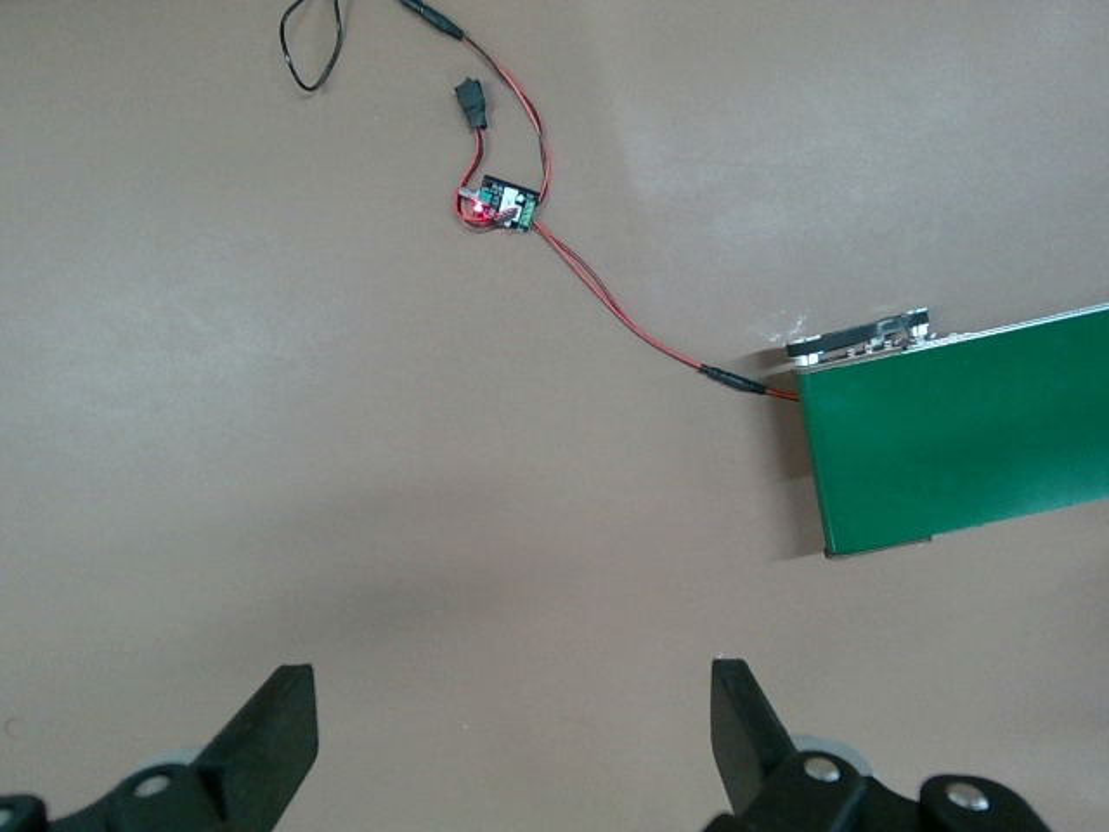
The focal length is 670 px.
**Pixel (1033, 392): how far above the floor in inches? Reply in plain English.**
Pixel (1033, 392) is 2.8 in above the floor.

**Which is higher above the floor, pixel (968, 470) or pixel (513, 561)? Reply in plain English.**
The one that's higher is pixel (968, 470).

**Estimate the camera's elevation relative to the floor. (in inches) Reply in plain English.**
The lens's height over the floor is 23.1 in.

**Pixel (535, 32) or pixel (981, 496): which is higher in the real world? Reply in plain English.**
The one that's higher is pixel (981, 496).

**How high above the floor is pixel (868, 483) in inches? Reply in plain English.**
Relative to the floor, the height of pixel (868, 483) is 2.8 in.

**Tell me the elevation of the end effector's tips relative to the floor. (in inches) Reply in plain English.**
To bring its tips level with the floor, the hand must descend 17.1 in.

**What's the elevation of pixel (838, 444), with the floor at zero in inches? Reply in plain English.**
Measured up from the floor, pixel (838, 444) is at 2.7 in.

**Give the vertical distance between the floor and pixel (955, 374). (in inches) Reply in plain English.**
Measured up from the floor, pixel (955, 374) is at 2.8 in.

